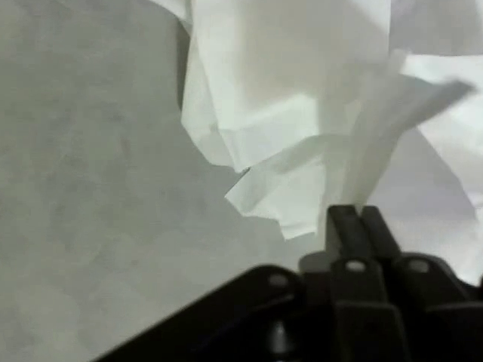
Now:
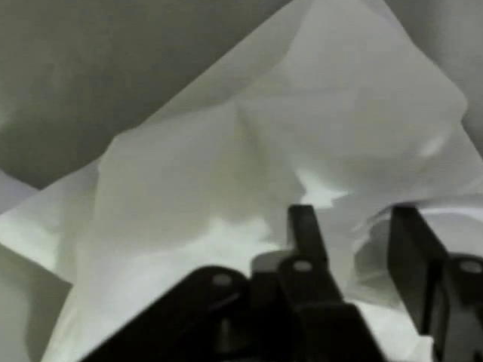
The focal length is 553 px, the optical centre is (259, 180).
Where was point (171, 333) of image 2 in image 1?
on the gripper
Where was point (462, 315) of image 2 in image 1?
on the gripper
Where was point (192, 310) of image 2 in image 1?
on the gripper
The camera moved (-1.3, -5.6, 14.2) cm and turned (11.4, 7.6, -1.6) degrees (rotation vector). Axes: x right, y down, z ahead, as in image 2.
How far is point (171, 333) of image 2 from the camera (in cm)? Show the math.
Match in image 1: it moves with the camera, so can't triangulate
Estimated depth ≈ 10.1 cm
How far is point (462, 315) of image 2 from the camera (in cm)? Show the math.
Match in image 1: it moves with the camera, so can't triangulate
Estimated depth ≈ 11.3 cm
